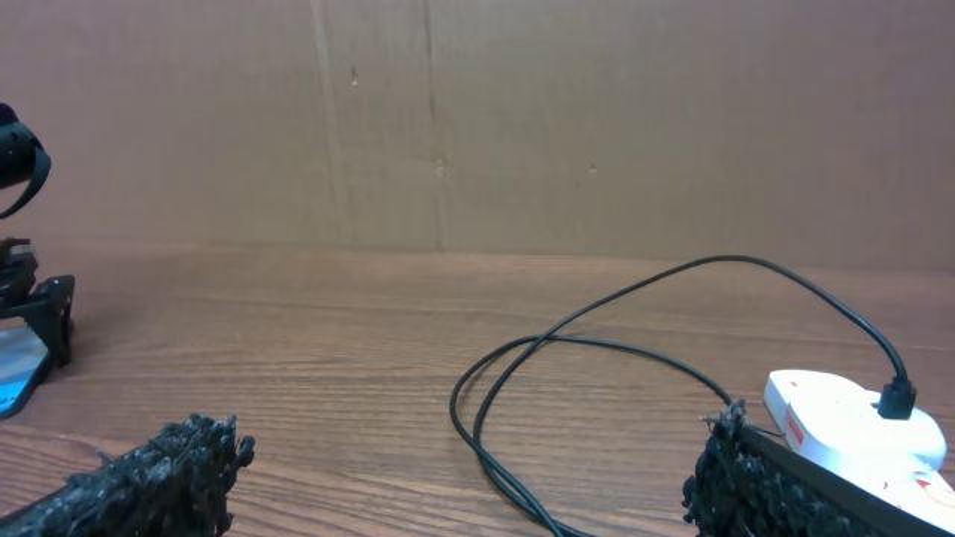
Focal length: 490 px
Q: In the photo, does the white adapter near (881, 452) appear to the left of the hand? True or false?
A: false
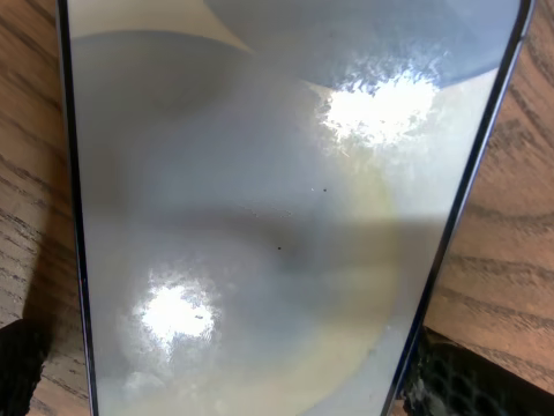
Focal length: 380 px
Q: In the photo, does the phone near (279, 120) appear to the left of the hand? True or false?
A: false
